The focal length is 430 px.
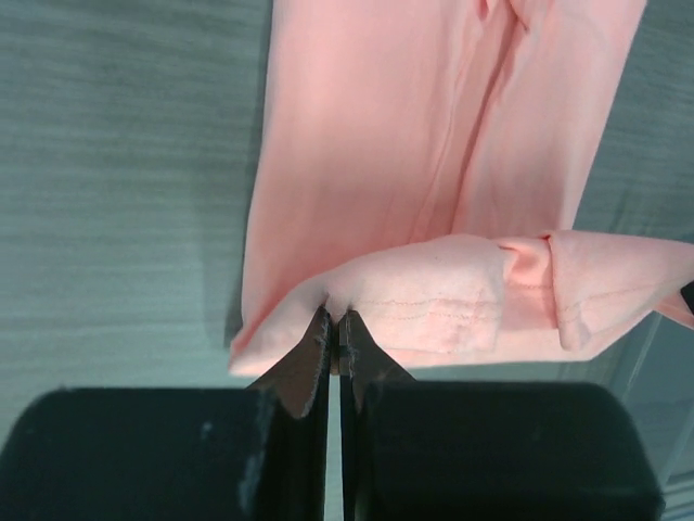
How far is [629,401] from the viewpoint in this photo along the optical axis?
41.6cm

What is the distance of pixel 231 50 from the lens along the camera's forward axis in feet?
0.671

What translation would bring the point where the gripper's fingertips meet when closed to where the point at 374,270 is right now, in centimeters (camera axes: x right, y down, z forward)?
(1.4, -1.5, 1.4)

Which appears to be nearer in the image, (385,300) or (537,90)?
(385,300)

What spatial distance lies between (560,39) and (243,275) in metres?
0.234

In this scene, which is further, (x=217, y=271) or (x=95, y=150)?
(x=217, y=271)

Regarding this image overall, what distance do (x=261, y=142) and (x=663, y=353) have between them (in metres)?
0.420

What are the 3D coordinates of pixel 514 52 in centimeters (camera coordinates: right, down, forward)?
(9.5, -12.0, 24.1)

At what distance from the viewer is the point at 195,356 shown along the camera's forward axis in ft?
0.845

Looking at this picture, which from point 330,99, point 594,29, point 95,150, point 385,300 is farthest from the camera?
point 594,29

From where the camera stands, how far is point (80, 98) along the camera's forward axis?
0.193 m

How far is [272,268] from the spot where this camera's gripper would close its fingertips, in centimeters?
10.7

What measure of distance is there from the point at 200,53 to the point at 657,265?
9.70 inches

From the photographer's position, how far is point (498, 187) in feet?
0.899

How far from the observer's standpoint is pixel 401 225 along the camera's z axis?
0.266 metres

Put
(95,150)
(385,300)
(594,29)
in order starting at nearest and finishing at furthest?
(385,300), (95,150), (594,29)

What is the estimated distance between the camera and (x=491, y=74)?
9.76 inches

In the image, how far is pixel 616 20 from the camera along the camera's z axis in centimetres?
25.8

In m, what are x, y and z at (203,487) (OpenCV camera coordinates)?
(-0.010, 0.015, 0.029)

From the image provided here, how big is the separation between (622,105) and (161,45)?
11.38 inches

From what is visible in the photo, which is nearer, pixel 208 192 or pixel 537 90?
pixel 208 192

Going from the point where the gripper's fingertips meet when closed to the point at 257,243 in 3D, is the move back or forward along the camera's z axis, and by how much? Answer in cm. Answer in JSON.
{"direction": "forward", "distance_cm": 9.2}

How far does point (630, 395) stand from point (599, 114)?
0.287m

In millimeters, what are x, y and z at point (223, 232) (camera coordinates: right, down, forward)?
(-69, -17, 236)

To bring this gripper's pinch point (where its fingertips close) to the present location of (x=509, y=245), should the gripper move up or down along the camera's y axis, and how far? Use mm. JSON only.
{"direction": "up", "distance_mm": 26}

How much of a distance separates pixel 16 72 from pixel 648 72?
0.364 metres

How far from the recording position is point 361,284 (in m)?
0.160
